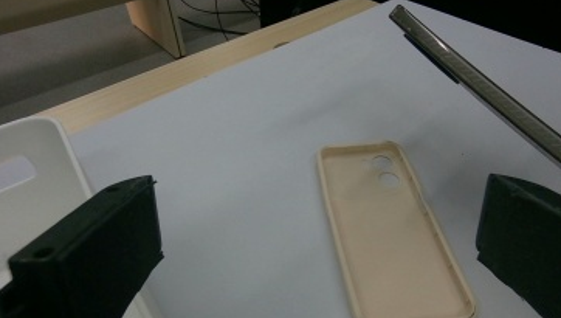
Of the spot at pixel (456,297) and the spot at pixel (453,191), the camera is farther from the spot at pixel (453,191).
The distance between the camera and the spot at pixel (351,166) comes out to 30.9 cm.
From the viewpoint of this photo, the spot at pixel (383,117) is 36.1 cm away.
